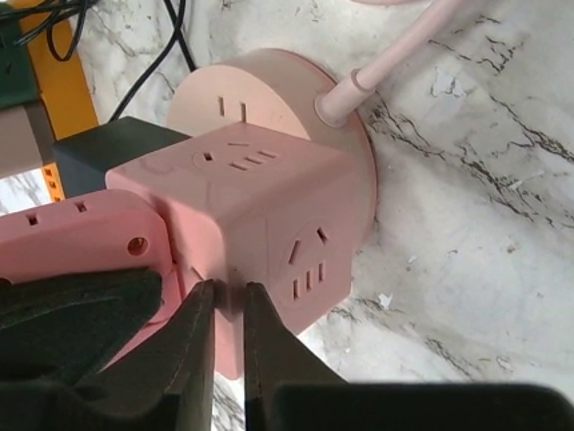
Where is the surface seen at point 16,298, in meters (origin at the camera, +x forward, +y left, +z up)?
(0.123, 0.066, -0.020)

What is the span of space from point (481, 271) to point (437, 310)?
28 millimetres

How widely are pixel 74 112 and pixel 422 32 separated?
255 millimetres

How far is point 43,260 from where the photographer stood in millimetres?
131

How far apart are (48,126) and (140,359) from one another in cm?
28.2

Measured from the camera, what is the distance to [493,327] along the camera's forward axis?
0.636ft

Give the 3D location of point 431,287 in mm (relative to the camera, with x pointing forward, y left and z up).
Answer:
(207, -56, -28)

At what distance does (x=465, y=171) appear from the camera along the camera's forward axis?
0.585ft

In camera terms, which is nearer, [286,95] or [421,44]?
[421,44]

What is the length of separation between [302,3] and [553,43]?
9.1 cm

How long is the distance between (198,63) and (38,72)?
0.13m

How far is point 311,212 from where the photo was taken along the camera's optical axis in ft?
0.54

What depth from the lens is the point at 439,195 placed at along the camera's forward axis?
0.19m

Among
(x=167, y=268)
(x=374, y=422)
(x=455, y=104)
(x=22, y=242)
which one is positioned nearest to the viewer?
(x=374, y=422)

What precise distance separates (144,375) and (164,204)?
75mm

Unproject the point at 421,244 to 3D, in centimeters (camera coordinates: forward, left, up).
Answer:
(20.2, -5.1, -1.1)

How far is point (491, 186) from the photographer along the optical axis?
0.571 ft

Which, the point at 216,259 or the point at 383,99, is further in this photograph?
the point at 383,99

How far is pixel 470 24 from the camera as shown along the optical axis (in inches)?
6.28

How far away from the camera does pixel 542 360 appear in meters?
0.18

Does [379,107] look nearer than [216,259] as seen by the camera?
No

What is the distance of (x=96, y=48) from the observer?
316 mm

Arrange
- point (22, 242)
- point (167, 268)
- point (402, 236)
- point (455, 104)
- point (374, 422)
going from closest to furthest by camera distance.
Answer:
point (374, 422) < point (22, 242) < point (167, 268) < point (455, 104) < point (402, 236)
